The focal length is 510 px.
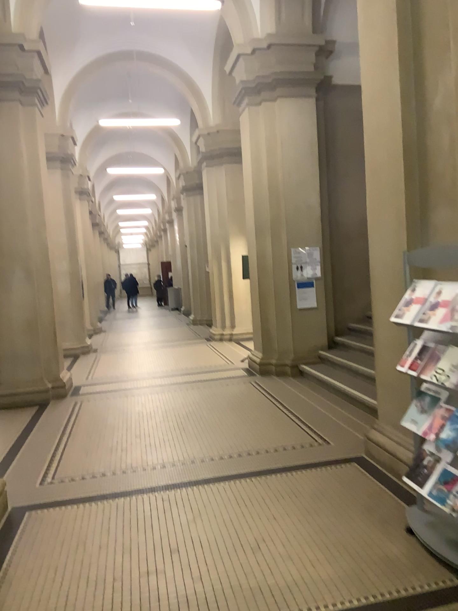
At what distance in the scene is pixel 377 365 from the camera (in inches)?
156

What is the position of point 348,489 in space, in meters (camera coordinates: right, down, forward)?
(0.82, 1.30, 3.44)

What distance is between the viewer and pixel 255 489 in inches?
139

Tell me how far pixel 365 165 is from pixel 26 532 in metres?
3.35

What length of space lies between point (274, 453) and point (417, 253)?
6.99 feet

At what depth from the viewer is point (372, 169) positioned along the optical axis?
12.0 ft

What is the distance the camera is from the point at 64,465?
4160mm

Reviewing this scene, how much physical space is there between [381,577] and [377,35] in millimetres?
3272

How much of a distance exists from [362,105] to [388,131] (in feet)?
0.90

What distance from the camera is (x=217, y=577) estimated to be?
8.40 ft

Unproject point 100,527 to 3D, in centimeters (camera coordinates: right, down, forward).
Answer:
(-79, 141, 312)

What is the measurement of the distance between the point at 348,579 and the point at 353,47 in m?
3.61

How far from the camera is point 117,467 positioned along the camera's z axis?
4.06 meters

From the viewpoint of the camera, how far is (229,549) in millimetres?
2805

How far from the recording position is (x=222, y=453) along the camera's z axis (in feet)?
13.9

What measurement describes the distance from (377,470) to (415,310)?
1.62 metres

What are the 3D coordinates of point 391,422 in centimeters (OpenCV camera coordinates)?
(123, 93, 382)

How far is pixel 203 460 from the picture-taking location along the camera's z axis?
4113 millimetres
